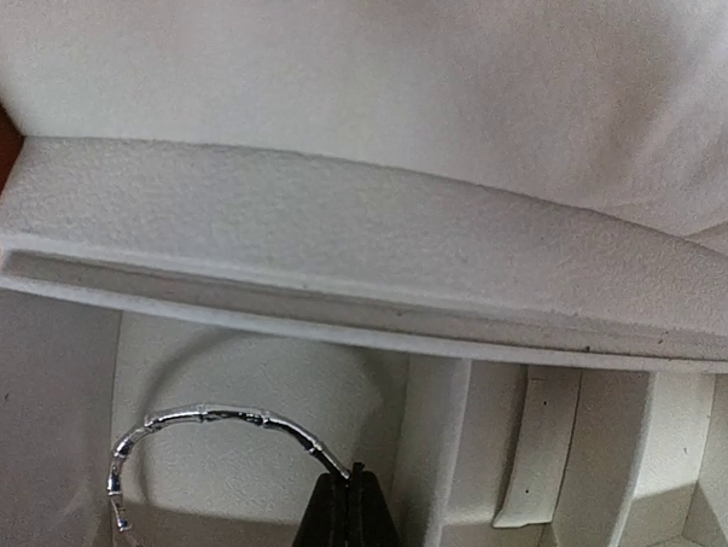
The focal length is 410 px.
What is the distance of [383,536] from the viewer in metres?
0.064

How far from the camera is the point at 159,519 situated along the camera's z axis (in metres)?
0.094

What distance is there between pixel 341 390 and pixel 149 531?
7.3 centimetres

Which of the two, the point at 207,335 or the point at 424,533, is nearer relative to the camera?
the point at 424,533

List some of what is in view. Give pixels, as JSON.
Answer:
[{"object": "thin silvery bangle", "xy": [211, 415]}]

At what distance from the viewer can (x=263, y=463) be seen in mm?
100

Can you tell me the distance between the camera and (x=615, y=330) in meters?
0.060

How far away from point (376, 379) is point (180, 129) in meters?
0.080

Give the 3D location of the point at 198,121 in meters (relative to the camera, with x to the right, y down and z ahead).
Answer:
(-0.021, -0.020, 0.049)

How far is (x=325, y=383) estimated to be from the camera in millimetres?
105

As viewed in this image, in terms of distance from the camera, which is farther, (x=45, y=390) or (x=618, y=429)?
(x=618, y=429)

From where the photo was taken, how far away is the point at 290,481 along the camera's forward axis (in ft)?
0.331

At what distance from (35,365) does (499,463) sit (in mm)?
119

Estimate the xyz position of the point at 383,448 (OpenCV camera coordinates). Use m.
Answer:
(0.006, 0.048, 0.106)

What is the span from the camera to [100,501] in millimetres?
85

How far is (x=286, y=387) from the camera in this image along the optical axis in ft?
0.340

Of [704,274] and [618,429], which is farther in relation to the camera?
[618,429]

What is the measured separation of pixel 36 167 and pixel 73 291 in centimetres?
2.2
